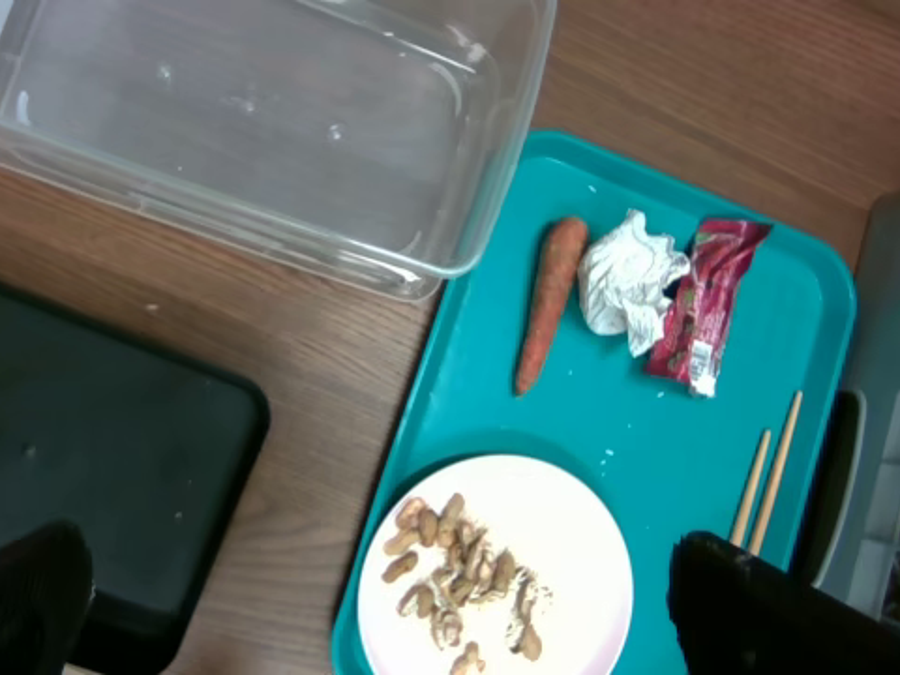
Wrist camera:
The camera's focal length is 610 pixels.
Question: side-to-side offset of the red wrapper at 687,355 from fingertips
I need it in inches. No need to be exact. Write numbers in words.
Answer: right by eight inches

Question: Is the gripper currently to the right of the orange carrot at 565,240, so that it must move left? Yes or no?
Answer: no

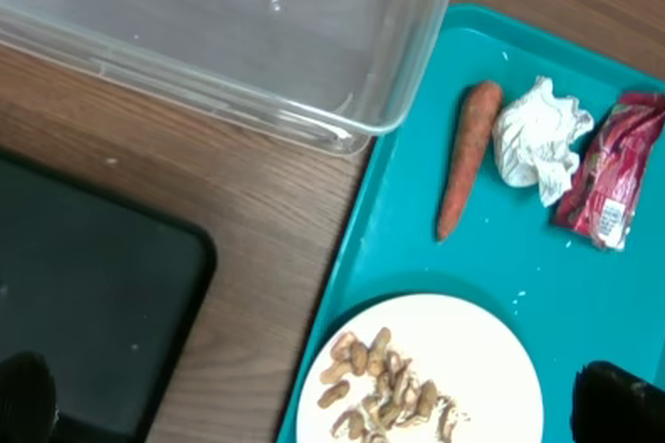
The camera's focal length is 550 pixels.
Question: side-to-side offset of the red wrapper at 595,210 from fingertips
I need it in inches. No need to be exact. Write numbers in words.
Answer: right by nine inches

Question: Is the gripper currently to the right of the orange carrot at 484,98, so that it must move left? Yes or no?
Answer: no

